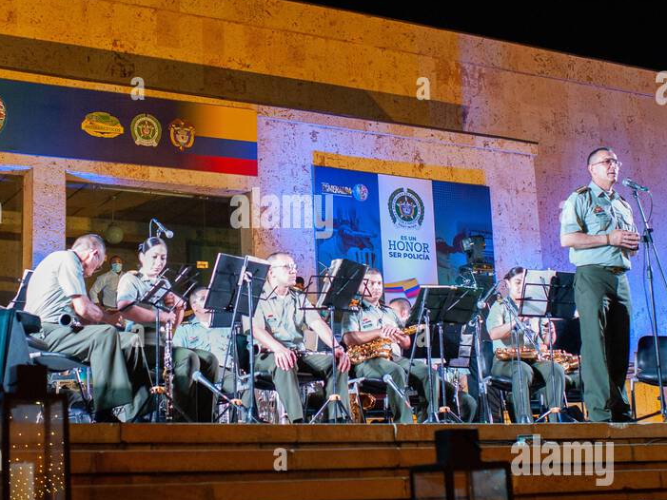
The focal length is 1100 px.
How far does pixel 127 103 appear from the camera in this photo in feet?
33.4

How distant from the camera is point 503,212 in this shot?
12.1m

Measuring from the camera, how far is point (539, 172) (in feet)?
41.2

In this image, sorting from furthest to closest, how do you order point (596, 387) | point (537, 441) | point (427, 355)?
point (427, 355) → point (596, 387) → point (537, 441)

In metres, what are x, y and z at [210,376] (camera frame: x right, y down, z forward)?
(-0.79, 0.82, 7.05)

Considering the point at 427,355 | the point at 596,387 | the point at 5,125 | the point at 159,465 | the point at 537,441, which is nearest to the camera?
the point at 159,465

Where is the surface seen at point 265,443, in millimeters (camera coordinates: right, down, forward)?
(-292, 836, 4724)

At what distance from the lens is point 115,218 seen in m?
10.1

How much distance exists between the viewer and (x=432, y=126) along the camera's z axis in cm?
1185

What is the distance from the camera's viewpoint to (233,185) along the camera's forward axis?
10604mm

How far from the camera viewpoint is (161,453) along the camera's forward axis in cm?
420

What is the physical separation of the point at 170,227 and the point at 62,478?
709 centimetres

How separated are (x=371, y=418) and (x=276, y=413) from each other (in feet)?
4.99

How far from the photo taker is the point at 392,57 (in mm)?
11793

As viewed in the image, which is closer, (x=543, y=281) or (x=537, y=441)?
(x=537, y=441)

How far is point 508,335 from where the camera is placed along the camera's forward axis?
29.2ft

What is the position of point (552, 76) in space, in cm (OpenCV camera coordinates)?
(254, -202, 1290)

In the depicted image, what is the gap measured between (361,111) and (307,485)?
7669 mm

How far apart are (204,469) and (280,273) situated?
376 cm

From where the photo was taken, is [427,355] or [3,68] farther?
[3,68]

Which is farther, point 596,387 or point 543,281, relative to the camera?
point 543,281

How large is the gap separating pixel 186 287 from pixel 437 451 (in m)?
7.27

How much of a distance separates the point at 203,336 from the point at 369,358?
1.30 metres
